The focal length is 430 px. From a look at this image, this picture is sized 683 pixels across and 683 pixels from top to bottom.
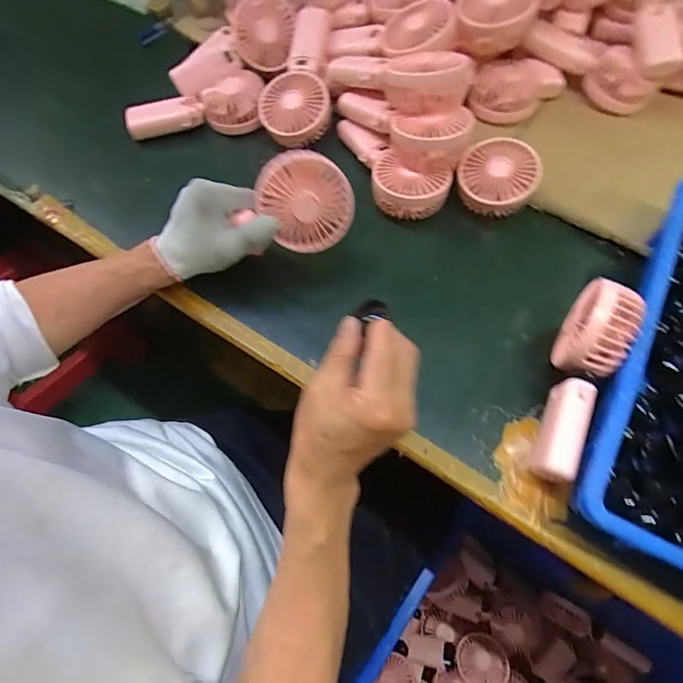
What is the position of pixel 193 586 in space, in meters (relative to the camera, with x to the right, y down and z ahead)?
(-0.120, 0.199, 0.348)

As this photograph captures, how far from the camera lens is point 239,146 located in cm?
59.1

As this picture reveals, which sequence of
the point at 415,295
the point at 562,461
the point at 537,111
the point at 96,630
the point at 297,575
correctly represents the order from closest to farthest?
the point at 96,630 → the point at 297,575 → the point at 562,461 → the point at 415,295 → the point at 537,111

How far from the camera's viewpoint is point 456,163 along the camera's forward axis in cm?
50.1

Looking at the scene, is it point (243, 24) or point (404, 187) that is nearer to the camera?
point (404, 187)

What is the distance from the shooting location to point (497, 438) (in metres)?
0.402

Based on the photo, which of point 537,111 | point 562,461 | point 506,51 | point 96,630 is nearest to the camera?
point 96,630

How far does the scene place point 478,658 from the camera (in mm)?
756

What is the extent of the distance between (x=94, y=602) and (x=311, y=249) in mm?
326

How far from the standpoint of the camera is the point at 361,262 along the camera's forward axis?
1.624 ft

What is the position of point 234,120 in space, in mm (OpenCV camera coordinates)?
(-146, -304, 583)

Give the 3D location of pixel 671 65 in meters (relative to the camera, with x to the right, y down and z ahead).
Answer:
(0.409, -0.341, 0.518)

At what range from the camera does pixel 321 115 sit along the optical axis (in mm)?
536

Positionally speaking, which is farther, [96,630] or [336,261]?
[336,261]

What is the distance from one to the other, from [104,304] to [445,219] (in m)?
0.386

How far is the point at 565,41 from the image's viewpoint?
57.6 centimetres

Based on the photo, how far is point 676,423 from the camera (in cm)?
38.3

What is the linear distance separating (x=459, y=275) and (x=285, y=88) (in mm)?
332

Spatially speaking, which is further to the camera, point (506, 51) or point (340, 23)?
point (340, 23)

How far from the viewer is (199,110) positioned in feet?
1.919

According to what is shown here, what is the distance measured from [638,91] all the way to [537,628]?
86.0 cm

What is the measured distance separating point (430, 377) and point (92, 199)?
674 millimetres

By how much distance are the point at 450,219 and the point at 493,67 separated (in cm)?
22.3
